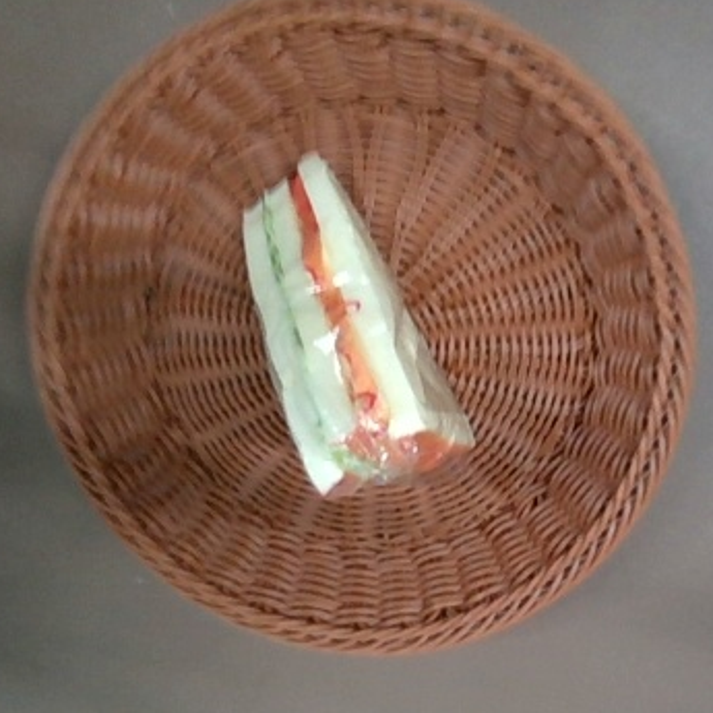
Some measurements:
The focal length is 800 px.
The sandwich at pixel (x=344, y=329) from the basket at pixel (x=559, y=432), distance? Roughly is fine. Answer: 14 centimeters.
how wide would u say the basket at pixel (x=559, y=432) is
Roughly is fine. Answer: 29 centimeters.
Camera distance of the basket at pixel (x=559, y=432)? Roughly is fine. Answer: 40 centimeters.
